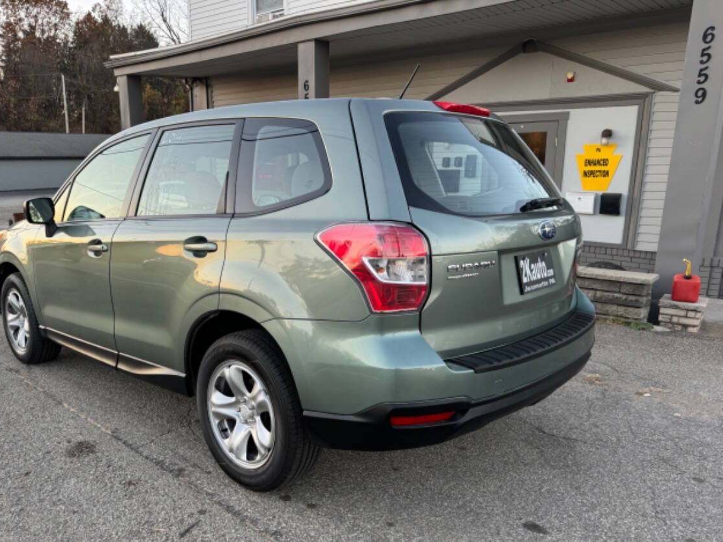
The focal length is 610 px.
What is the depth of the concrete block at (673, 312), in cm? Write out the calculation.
Opposite edges: (659, 310), (687, 313)
Actual size ≈ 28.2 cm
Size in the image = √((687 - 659)² + (313 - 310)²) = 28 px
Distance = focal length · actual size / size in the image = 610 · 28.2 / 28 = 614.4 cm
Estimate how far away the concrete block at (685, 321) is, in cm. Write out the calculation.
Opposite edges: (672, 319), (700, 322)
Actual size ≈ 27.9 cm
Size in the image = √((700 - 672)² + (322 - 319)²) = 28 px
Distance = focal length · actual size / size in the image = 610 · 27.9 / 28 = 607.8 cm
